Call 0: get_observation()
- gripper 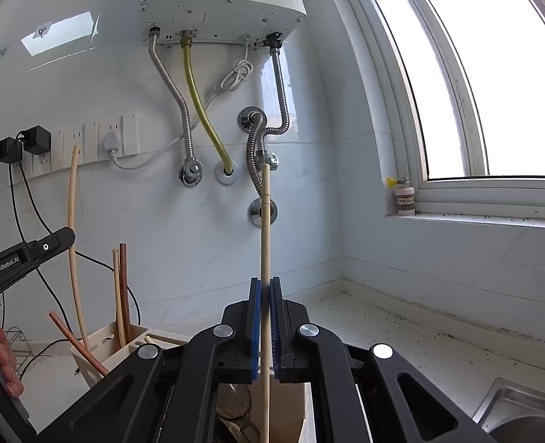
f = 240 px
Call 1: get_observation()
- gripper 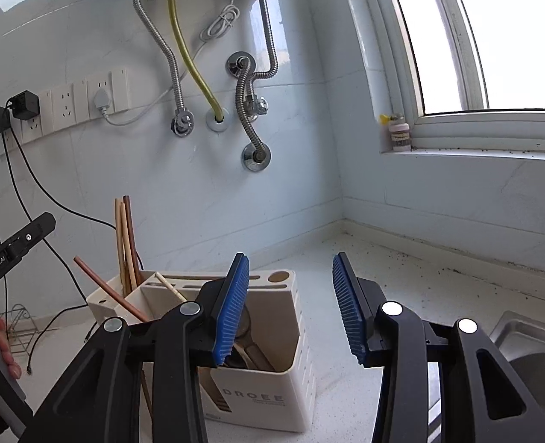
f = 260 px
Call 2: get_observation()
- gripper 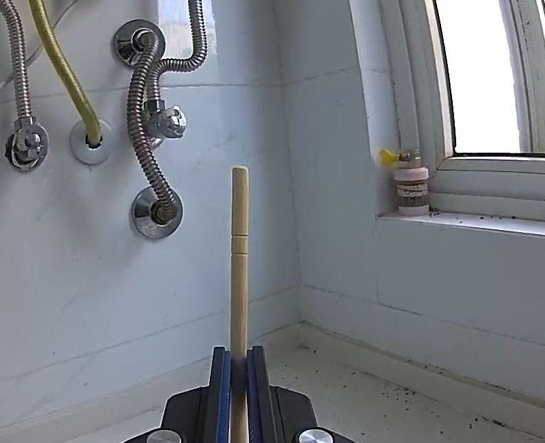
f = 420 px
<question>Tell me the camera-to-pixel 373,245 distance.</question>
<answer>roughly 0.525 m</answer>
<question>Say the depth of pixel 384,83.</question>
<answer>roughly 0.515 m</answer>
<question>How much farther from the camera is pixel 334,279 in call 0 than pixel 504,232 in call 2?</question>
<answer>0.233 m</answer>
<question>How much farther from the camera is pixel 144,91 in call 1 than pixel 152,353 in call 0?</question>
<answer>0.364 m</answer>
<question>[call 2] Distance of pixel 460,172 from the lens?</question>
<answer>roughly 0.485 m</answer>
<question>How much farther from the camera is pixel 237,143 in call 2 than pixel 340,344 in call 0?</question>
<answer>0.488 m</answer>
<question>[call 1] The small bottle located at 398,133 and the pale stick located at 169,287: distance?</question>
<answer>roughly 0.498 m</answer>
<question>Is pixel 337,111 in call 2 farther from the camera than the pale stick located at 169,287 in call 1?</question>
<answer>yep</answer>
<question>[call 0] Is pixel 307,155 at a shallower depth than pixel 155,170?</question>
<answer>nope</answer>
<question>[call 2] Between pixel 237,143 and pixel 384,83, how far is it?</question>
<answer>roughly 0.211 m</answer>
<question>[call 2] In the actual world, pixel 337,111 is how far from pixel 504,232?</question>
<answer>roughly 0.260 m</answer>
